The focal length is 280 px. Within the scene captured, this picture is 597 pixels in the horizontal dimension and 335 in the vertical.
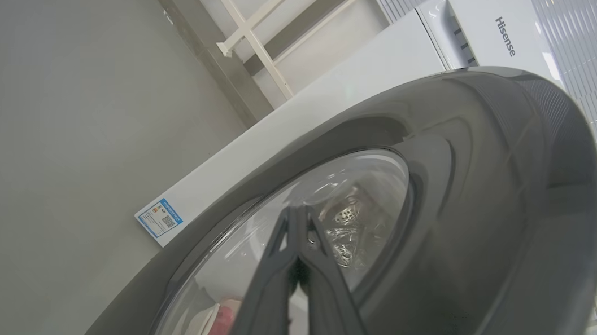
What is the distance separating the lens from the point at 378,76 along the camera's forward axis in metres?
0.375

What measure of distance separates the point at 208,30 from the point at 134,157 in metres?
0.606

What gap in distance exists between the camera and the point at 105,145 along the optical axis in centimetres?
63.1

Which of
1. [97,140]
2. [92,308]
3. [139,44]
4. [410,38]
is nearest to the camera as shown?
[410,38]

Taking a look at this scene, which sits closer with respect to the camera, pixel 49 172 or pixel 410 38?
pixel 410 38

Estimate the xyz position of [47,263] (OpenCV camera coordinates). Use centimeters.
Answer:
(-41.9, 16.0, 44.4)

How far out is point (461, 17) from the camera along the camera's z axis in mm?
331

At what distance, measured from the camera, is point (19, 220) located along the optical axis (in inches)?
17.18

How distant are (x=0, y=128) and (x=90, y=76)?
0.249 m

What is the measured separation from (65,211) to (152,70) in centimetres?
51.6

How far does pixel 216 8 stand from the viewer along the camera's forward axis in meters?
1.032

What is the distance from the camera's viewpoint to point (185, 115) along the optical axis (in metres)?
0.877

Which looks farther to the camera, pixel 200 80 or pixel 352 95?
pixel 200 80

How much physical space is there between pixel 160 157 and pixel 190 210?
0.274 meters

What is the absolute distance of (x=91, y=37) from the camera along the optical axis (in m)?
0.710

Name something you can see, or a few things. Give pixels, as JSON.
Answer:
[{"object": "washing machine door", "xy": [472, 225]}]

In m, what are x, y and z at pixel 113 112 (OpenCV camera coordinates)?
(-0.465, -0.138, 0.684)

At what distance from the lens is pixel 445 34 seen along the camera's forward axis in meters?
0.343
